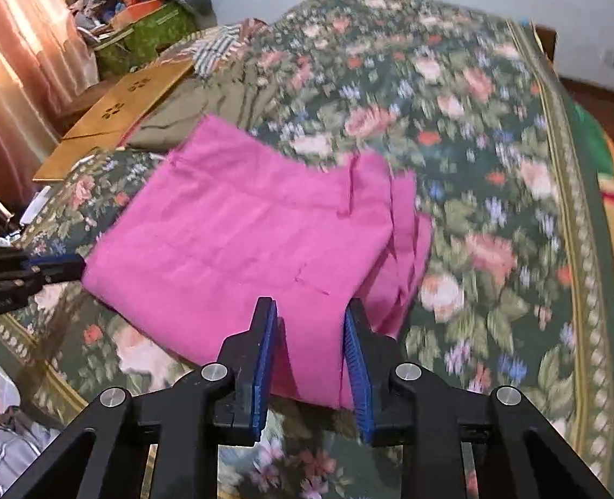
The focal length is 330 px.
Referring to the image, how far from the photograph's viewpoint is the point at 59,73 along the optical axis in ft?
4.026

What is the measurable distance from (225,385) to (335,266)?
0.089 metres

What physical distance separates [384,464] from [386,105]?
1.230ft

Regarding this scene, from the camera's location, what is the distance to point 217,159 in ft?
0.764

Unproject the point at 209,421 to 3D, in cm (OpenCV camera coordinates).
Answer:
(-2.1, 3.8, 6.5)

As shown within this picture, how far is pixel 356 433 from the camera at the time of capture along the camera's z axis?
0.472ft

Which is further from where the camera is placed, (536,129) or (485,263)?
(536,129)

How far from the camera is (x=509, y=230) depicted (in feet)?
0.835

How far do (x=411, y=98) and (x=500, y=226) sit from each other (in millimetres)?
203

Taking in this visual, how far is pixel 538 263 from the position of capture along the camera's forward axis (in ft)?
0.775

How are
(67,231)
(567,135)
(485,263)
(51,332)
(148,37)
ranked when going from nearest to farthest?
(485,263) → (51,332) → (567,135) → (67,231) → (148,37)

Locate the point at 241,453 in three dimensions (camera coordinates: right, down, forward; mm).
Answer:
(-31, 99, 138)

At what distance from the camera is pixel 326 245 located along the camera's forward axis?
0.166 m

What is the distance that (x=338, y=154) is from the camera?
1.172ft

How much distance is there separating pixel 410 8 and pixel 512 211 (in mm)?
578

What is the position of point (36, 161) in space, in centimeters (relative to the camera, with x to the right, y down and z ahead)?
(-135.1, -41.2, 121.5)

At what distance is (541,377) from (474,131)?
0.280 metres

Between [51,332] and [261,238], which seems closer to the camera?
[261,238]

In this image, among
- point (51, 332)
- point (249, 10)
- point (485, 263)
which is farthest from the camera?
point (249, 10)

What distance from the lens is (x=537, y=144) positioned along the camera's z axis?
0.317 meters

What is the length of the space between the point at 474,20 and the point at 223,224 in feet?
2.068

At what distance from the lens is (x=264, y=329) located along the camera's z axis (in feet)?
0.327

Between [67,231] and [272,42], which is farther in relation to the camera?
[272,42]
